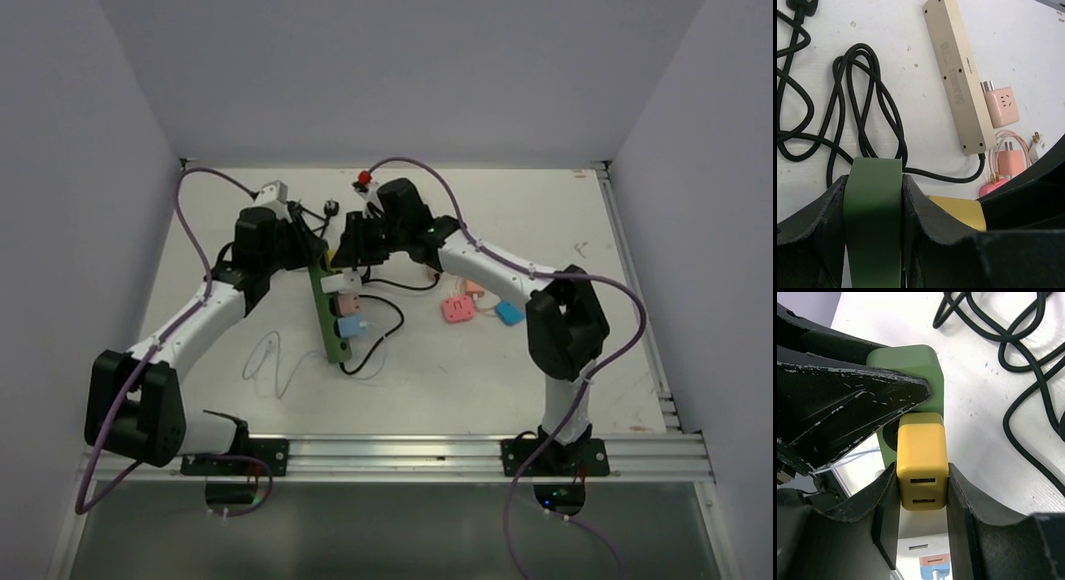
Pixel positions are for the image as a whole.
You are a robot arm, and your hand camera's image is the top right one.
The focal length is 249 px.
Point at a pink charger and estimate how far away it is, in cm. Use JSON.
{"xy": [1010, 164], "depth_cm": 41.4}
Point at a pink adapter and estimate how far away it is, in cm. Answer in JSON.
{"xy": [1001, 107], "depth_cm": 37.3}
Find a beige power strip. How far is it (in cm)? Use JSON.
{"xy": [960, 71], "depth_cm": 36.6}
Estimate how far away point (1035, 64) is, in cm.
54.5
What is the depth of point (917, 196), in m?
0.107
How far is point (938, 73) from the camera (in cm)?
39.5
